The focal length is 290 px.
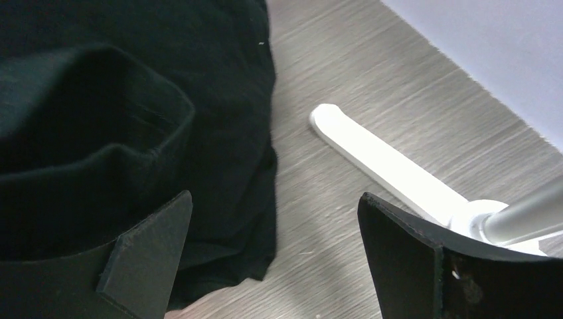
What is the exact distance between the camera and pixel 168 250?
0.392 ft

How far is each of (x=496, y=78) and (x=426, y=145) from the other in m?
0.104

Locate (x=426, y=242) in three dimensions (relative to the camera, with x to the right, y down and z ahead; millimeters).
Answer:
(42, 23, 82)

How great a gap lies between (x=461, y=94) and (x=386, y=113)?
78 mm

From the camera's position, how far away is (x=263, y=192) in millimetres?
256

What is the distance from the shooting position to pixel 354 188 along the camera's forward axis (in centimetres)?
28.1

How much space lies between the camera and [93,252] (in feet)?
0.234

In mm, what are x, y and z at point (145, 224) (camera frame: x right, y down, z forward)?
(-46, 21, 99)

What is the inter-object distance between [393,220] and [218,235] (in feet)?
0.413

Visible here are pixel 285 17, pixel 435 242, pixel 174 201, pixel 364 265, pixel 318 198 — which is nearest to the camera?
pixel 435 242

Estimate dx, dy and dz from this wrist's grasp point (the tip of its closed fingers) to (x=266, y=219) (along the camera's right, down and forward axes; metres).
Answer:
(-0.007, 0.033, 0.112)

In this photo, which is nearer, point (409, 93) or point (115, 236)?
point (115, 236)

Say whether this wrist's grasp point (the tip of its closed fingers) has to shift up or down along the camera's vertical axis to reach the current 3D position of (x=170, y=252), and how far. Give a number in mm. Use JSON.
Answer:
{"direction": "down", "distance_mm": 20}

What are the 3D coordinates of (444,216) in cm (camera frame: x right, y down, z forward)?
(13.6, 4.3, 23.3)

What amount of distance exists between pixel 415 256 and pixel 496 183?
22.7cm

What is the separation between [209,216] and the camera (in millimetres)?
187

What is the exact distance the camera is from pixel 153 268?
10.5 centimetres

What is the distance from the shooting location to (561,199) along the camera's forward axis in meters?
0.130

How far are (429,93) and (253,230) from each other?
0.760 ft

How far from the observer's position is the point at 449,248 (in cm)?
7.5

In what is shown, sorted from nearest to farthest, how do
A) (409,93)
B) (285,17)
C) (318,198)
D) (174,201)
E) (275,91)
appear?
(174,201) → (318,198) → (409,93) → (275,91) → (285,17)

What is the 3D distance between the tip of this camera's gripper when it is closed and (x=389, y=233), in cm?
6.2

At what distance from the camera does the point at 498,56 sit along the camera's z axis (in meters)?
0.284

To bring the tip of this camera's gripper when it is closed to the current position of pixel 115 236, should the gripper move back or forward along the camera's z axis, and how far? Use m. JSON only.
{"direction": "back", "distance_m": 0.064}

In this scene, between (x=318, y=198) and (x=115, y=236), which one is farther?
(x=318, y=198)

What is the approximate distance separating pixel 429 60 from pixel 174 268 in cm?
33.0

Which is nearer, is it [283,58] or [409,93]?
[409,93]
